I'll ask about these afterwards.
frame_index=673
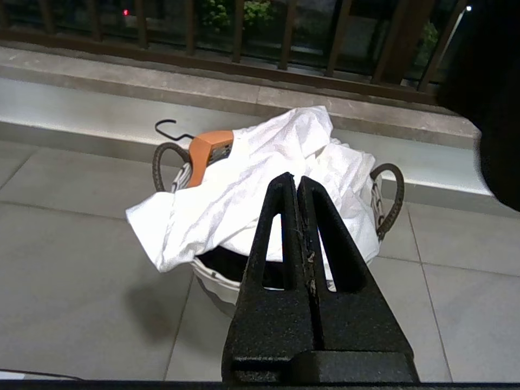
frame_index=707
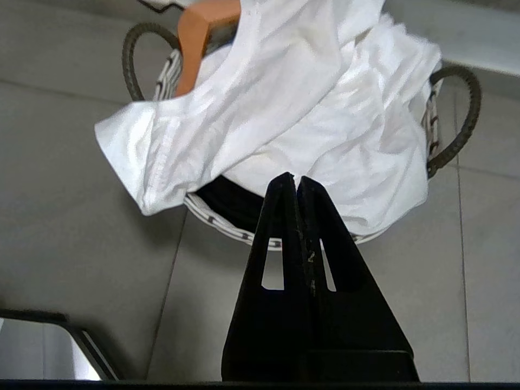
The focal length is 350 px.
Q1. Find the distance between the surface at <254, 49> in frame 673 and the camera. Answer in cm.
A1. 95.6 cm

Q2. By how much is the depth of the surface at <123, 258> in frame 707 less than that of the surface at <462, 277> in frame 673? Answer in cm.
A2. 21.8 cm

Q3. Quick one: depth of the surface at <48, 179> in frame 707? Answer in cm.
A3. 73.3 cm

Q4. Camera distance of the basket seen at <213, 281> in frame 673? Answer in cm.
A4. 51.3 cm

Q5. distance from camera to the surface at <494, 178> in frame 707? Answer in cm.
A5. 79.6 cm

